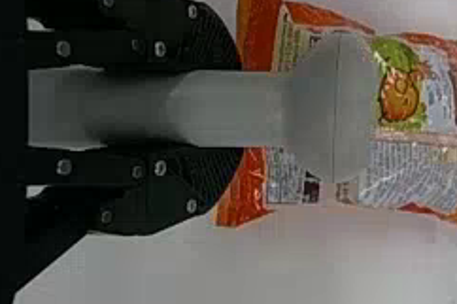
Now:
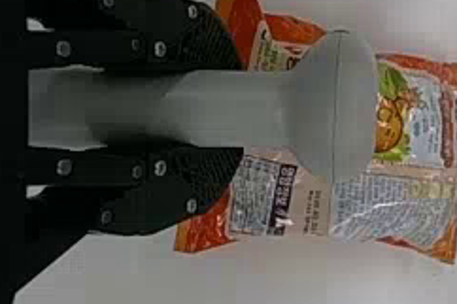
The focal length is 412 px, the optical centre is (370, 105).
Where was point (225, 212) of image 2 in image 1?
[261, 186]
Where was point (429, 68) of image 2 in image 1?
[437, 44]
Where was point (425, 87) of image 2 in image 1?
[435, 61]
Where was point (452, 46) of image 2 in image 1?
[454, 26]
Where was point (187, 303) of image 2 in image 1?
[231, 278]
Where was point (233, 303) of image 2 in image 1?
[272, 276]
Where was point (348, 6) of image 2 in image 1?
out of view
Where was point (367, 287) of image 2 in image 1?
[395, 258]
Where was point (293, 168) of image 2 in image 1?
hidden
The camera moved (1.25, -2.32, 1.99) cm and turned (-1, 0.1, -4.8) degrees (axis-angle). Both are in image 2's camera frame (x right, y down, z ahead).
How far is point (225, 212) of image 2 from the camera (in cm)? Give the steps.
Same point in image 1: (261, 186)
Lens distortion: small
Without the rotation = (261, 186) rotated by (1, -0.1, 4.8) degrees = (254, 169)
Parallax in y = 169 − 212 = -43 px
Pixels from centre = 169 − 105 = 64 px
Depth = (focal length × move down − pixels from centre × move ahead) / parallax = (412 × (-2.32) − 64 × 1.99) / (-43) = (-955.84 − 127.36) / (-43) = -1083.2 / (-43) = 25.2 cm
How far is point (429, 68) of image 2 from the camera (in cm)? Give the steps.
Same point in image 1: (437, 44)
Lens distortion: small
Without the rotation = (437, 44) rotated by (1, -0.1, 4.8) degrees = (442, 42)
Parallax in y = 42 − 68 = -26 px
Pixels from centre = 42 − 105 = -63 px
Depth = (focal length × move down − pixels from centre × move ahead) / parallax = (412 × (-2.32) − (-63) × 1.99) / (-26) = (-955.84 − (-125.37)) / (-26) = -830.47 / (-26) = 31.9 cm
